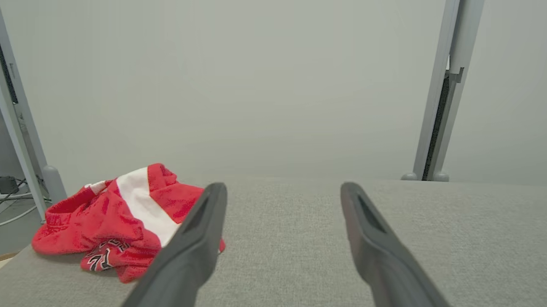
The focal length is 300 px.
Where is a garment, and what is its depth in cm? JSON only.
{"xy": [114, 223], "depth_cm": 27.3}
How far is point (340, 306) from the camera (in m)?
0.248
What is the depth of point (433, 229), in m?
0.345
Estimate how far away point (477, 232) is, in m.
0.339
